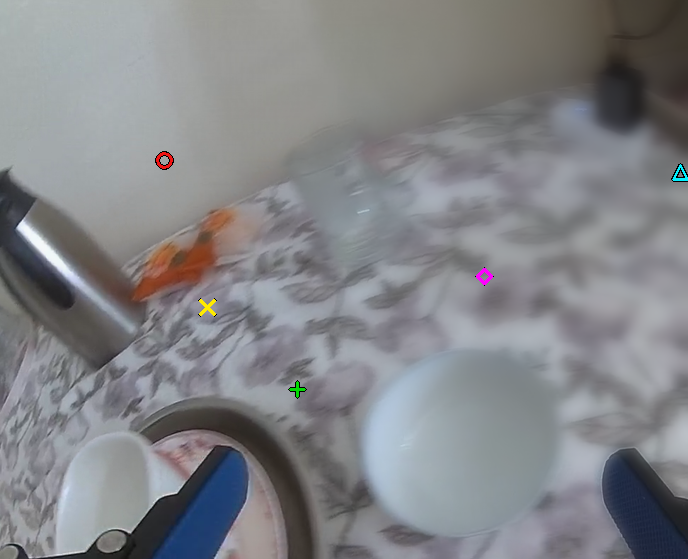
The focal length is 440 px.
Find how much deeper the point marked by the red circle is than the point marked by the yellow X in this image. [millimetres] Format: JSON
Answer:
{"answer_mm": 127}
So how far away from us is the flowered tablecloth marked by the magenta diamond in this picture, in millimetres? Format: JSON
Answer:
{"answer_mm": 350}
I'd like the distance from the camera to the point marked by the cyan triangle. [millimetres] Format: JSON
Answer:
{"answer_mm": 338}
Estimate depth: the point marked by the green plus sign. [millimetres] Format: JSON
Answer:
{"answer_mm": 353}
